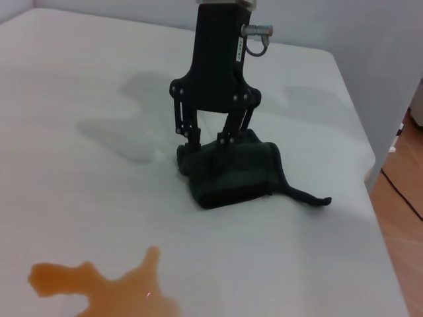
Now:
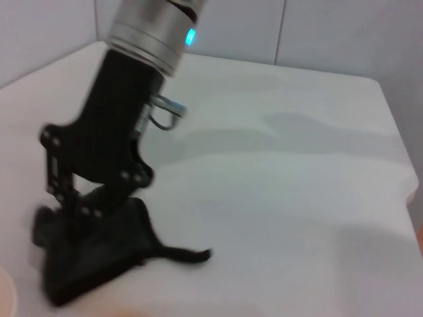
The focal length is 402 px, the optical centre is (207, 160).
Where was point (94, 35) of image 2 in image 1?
[31, 4]
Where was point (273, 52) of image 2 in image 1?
hidden
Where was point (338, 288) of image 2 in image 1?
[303, 276]
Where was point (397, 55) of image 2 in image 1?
[350, 27]
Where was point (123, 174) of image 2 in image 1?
moved
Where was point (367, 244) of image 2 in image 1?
[328, 227]
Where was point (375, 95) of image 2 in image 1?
[330, 68]
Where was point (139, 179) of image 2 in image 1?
moved
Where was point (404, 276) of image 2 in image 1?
[367, 259]
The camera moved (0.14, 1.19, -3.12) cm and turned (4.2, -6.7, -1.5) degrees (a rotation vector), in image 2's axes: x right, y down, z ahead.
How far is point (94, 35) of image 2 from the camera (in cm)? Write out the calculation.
In image 1: (31, 4)
Lens distortion: small
Corrected for the turn = (31, 4) rotated by (-4.2, 6.7, 1.5) degrees = (92, 39)
Disparity in y = 39 - 35 = 4 px, too small to triangulate
Depth by eye ≈ 85.7 cm
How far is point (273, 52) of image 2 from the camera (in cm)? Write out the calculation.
In image 1: hidden, so can't triangulate
Depth by eye ≈ 82.3 cm
